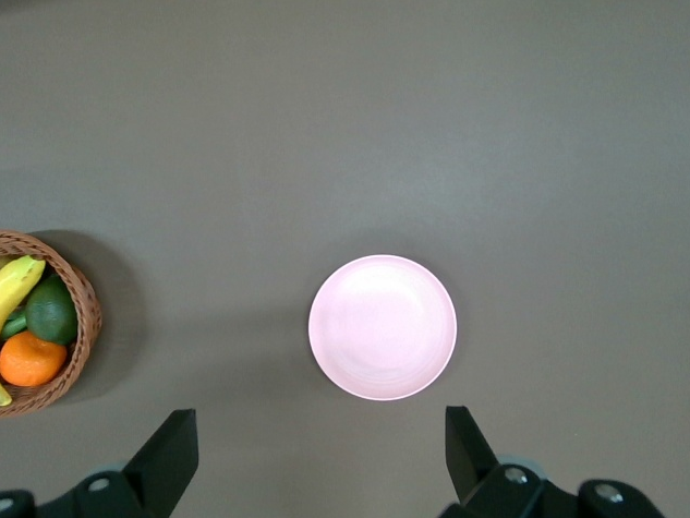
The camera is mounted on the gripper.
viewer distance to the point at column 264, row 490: 60 cm.
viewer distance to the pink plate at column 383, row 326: 58 cm.
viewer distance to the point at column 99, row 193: 60 cm.
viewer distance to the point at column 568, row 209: 56 cm.
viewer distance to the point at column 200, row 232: 59 cm.
